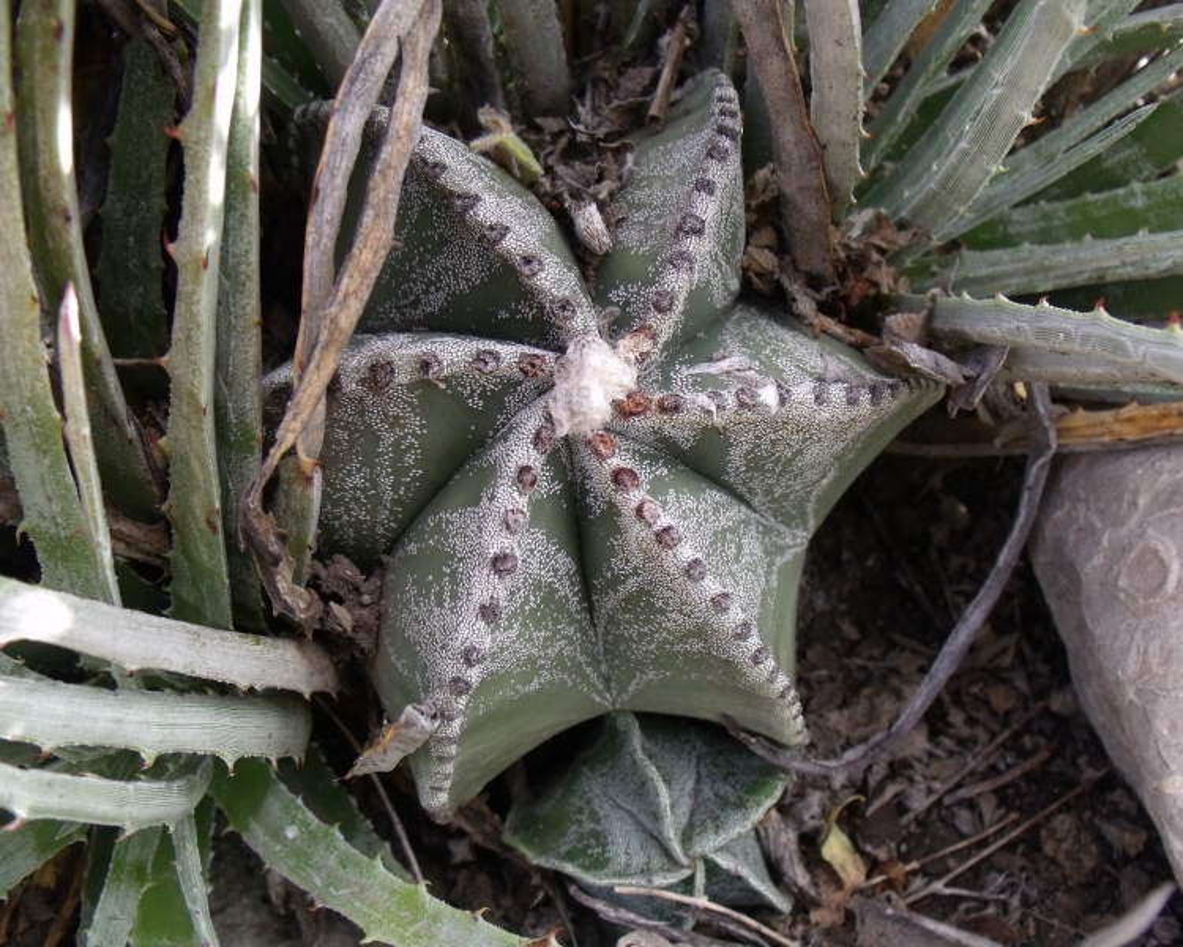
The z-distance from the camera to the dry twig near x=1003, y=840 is 42.4 cm.
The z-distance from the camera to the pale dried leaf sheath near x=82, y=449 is 30.5 cm.
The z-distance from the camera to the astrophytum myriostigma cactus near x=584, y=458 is 33.7 cm.
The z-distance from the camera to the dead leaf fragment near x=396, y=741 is 34.8 cm.
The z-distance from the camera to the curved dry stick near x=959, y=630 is 41.4 cm.
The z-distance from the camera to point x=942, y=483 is 46.1 cm.
